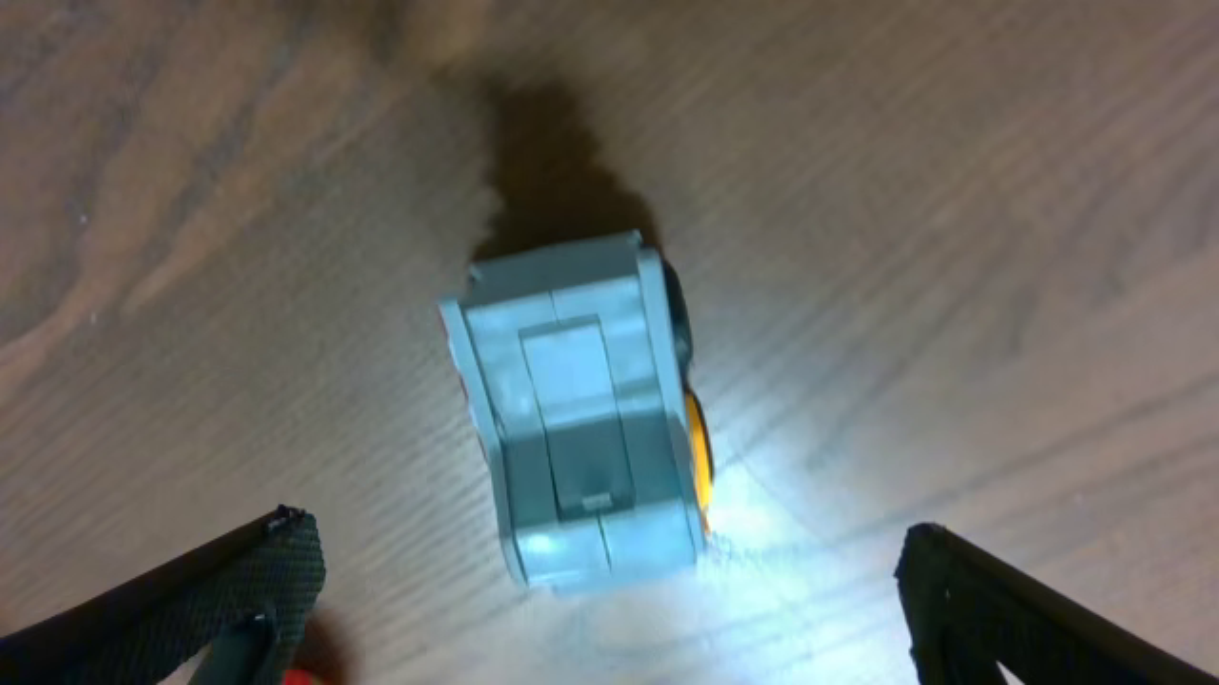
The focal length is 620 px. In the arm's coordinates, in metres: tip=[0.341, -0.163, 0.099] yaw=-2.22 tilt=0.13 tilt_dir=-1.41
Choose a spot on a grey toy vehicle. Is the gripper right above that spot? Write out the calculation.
Grey toy vehicle: pixel (568, 324)
Where the gripper would land: (586, 432)
Error right in the image ≈ -0.003 m
Error up in the image ≈ 0.024 m
Image right, in the arm's axes = (cos(yaw), sin(yaw)) = (cos(-2.22), sin(-2.22)) = (-0.605, -0.797)
Image up, in the arm's axes = (-sin(yaw), cos(yaw)) = (0.797, -0.605)
Move = error right × image right + error up × image up = -0.003 × (-0.605, -0.797) + 0.024 × (0.797, -0.605) = (0.021, -0.012) m
New position = tip + move = (0.341, -0.163) + (0.021, -0.012) = (0.362, -0.175) m
Distance to move = √(0.021² + (-0.012)²) = 0.024 m
Lined up (within 0.02 m)? 0.024 ≥ 0.02, so no
